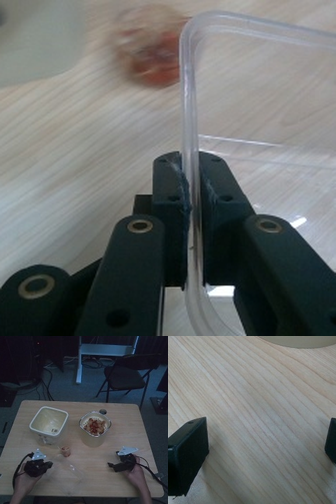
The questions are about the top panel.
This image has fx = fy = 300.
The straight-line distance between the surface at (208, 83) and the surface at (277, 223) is 5.3 inches.
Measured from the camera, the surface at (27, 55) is 6.1 inches away.
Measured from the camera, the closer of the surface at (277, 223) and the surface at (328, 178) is the surface at (277, 223).
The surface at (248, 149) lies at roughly 7.0 inches from the camera.
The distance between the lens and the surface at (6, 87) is 6.6 inches.
